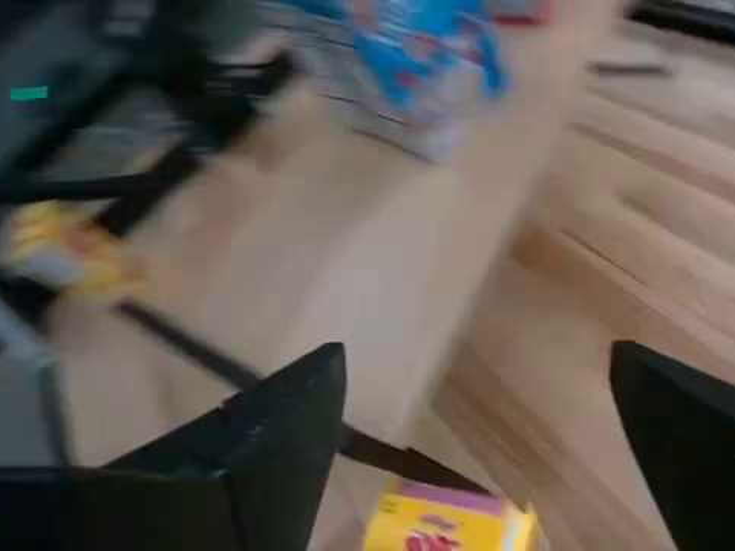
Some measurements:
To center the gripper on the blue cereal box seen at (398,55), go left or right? Left
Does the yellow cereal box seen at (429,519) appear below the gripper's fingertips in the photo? Yes
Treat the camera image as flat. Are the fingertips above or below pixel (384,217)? Below
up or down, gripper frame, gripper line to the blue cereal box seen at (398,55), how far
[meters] 0.072 meters up
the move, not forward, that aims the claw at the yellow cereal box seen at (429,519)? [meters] 0.015 meters left, 0.123 meters down
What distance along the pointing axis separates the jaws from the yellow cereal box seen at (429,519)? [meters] 0.072 meters
